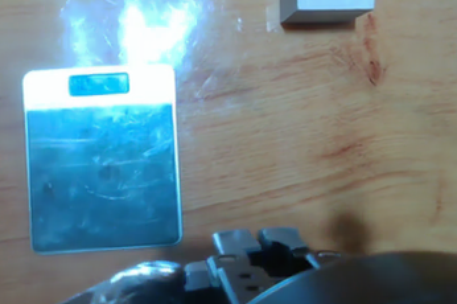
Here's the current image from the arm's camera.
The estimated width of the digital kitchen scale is 10.3cm.
